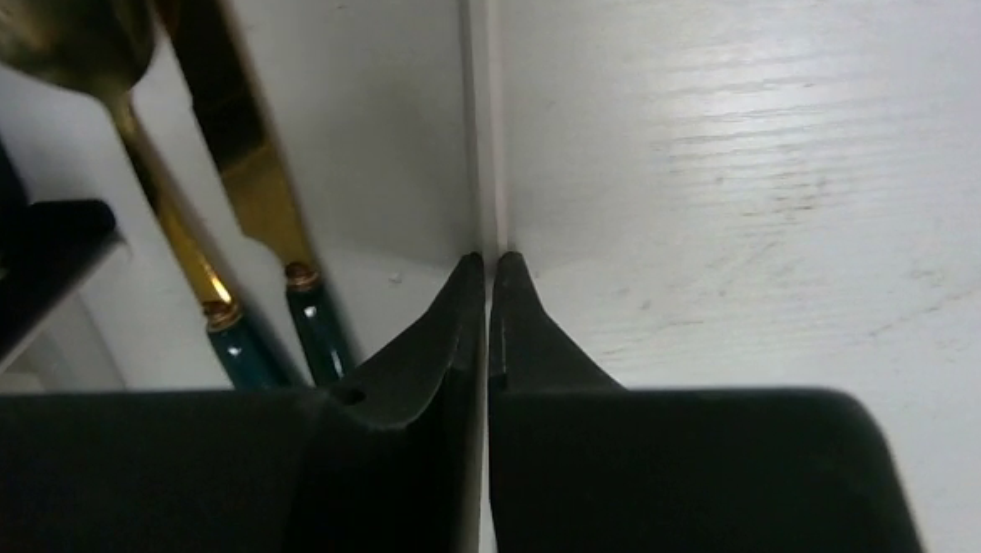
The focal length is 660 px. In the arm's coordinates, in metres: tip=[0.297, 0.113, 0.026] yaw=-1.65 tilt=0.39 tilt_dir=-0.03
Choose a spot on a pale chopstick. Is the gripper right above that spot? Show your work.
Pale chopstick: pixel (486, 31)
Where the gripper would land: (496, 262)
Gap right in the image ~ 0.001 m
Gap up in the image ~ 0.054 m
Image right, in the arm's axes = (cos(yaw), sin(yaw)) = (cos(-1.65), sin(-1.65)) = (-0.079, -0.997)
Image up, in the arm's axes = (-sin(yaw), cos(yaw)) = (0.997, -0.079)
Move = gap right * image right + gap up * image up = 0.001 * (-0.079, -0.997) + 0.054 * (0.997, -0.079) = (0.054, -0.005) m
Goal = tip + move = (0.297, 0.113) + (0.054, -0.005) = (0.351, 0.108) m
Length of the move = sqrt(0.054**2 + (-0.005)**2) = 0.054 m
Lined up (within 0.02 m)? 0.054 >= 0.02, so no
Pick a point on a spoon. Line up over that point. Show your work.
Spoon: pixel (56, 12)
Where the gripper would land: (496, 262)
Gap right in the image ~ -0.074 m
Gap up in the image ~ 0.061 m
Image right, in the arm's axes = (cos(yaw), sin(yaw)) = (cos(-1.65), sin(-1.65)) = (-0.079, -0.997)
Image up, in the arm's axes = (-sin(yaw), cos(yaw)) = (0.997, -0.079)
Move = gap right * image right + gap up * image up = -0.074 * (-0.079, -0.997) + 0.061 * (0.997, -0.079) = (0.067, 0.069) m
Goal = tip + move = (0.297, 0.113) + (0.067, 0.069) = (0.364, 0.182) m
Length of the move = sqrt(0.067**2 + 0.069**2) = 0.096 m
Lined up to begin with (within 0.02 m)? 0.096 >= 0.02, so no
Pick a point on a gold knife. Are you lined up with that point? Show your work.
Gold knife: pixel (200, 62)
Where the gripper would land: (496, 262)
Gap right in the image ~ -0.055 m
Gap up in the image ~ 0.049 m
Image right, in the arm's axes = (cos(yaw), sin(yaw)) = (cos(-1.65), sin(-1.65)) = (-0.079, -0.997)
Image up, in the arm's axes = (-sin(yaw), cos(yaw)) = (0.997, -0.079)
Move = gap right * image right + gap up * image up = -0.055 * (-0.079, -0.997) + 0.049 * (0.997, -0.079) = (0.053, 0.051) m
Goal = tip + move = (0.297, 0.113) + (0.053, 0.051) = (0.350, 0.164) m
Length of the move = sqrt(0.053**2 + 0.051**2) = 0.074 m
Lined up (within 0.02 m)? 0.074 >= 0.02, so no
